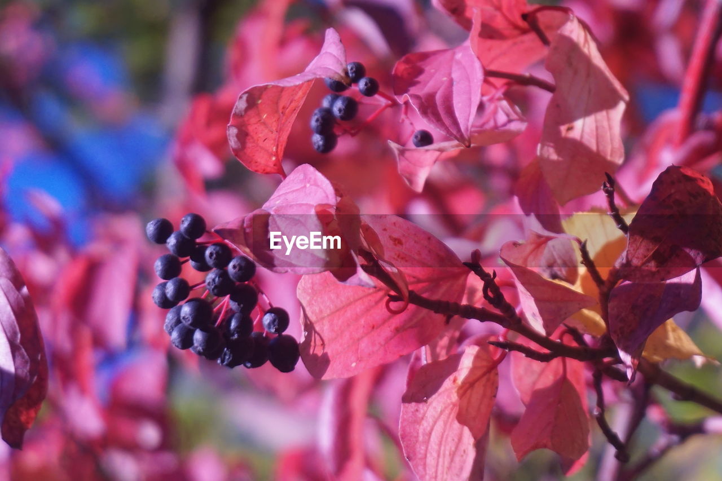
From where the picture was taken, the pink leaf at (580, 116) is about 8 in away.
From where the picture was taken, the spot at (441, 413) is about 7 in away.
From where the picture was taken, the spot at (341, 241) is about 6 in away.
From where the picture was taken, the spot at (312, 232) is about 6 in away.
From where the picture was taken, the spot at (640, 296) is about 7 in away.
